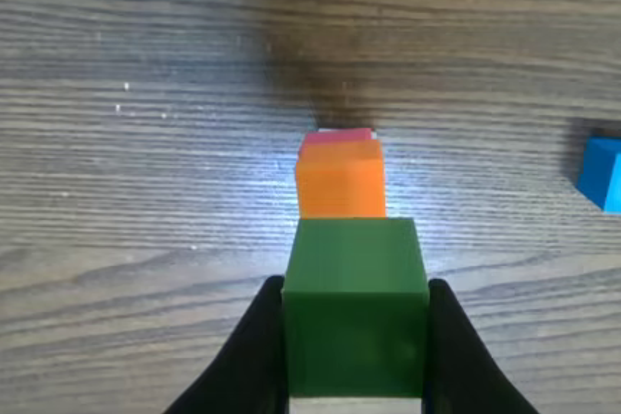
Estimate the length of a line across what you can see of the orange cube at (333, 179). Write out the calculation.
Actual size ~ 2.6 cm
Edges: (296, 181), (382, 177)
Size in the image = sqrt((382 - 296)**2 + (181 - 177)**2) = 86 px
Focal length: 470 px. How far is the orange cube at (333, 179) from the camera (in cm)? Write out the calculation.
Distance = focal length * actual size / size in the image = 470 * 2.6 / 86 = 14.2 cm
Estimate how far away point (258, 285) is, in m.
0.235
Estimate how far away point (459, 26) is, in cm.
20.0
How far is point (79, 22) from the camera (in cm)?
20.0
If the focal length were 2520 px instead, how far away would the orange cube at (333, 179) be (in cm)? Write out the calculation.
Distance = focal length * actual size / size in the image = 2520 * 2.6 / 86 = 76.2 cm
